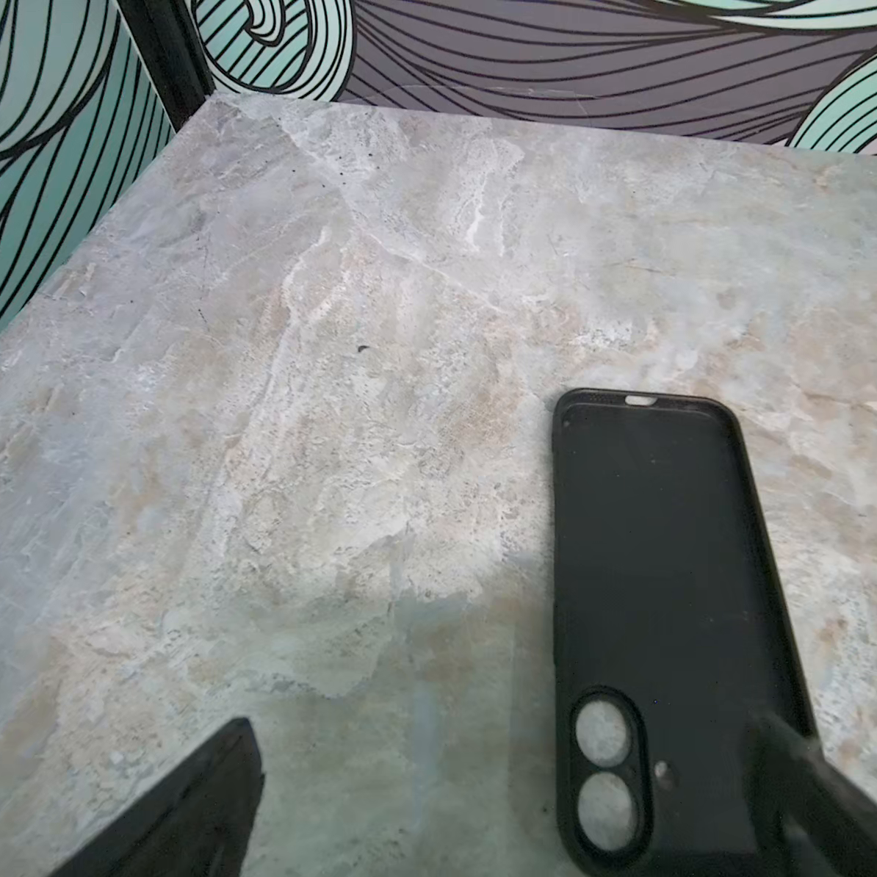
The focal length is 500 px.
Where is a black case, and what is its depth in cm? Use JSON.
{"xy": [671, 637], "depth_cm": 15.9}
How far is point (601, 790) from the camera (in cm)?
13.8
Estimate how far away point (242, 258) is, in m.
0.256
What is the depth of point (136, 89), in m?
0.345
